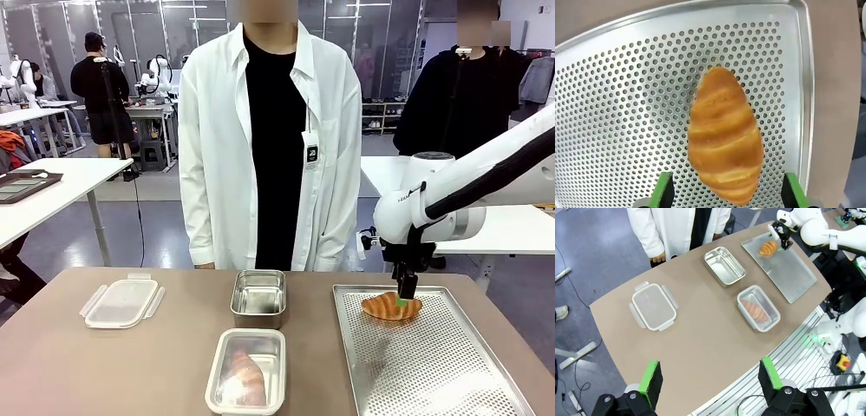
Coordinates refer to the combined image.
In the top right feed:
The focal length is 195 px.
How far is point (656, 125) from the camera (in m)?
0.189
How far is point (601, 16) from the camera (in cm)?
14.2
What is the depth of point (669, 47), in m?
0.163
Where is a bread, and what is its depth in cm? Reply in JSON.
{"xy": [724, 142], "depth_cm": 15.4}
